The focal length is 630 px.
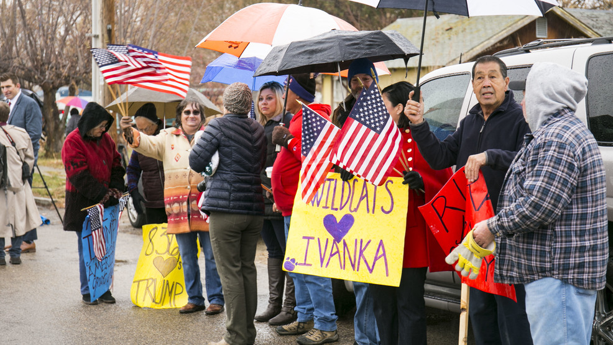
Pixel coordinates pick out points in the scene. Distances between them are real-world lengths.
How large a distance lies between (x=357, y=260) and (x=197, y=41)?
23137 millimetres

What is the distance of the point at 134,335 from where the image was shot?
532 cm

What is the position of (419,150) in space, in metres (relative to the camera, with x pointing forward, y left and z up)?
(3.78, -0.68, 0.13)

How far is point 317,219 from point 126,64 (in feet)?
8.34

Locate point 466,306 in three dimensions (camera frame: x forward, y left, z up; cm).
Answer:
(339, -87, -73)

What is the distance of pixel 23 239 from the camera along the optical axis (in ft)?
28.8

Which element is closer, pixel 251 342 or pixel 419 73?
pixel 419 73

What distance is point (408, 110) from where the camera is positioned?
3.64 m

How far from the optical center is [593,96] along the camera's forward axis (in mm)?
4004

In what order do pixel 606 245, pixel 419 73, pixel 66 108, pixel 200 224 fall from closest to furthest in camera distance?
pixel 606 245
pixel 419 73
pixel 200 224
pixel 66 108

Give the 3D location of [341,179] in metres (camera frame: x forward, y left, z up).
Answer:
(4.07, -0.22, -0.05)

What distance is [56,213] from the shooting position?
42.2 ft

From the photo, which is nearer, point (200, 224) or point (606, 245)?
point (606, 245)

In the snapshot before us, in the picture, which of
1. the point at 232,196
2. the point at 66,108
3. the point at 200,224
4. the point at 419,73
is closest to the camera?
the point at 419,73

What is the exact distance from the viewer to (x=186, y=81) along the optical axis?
19.5ft

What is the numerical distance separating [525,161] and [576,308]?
710 mm

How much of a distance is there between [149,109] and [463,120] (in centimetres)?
398

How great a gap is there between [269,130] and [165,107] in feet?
7.94

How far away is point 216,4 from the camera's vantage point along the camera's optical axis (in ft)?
92.1

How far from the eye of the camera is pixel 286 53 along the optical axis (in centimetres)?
411

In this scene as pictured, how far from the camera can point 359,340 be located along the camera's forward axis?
4680 millimetres

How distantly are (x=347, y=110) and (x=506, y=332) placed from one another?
185 cm

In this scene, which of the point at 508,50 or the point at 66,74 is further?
the point at 66,74
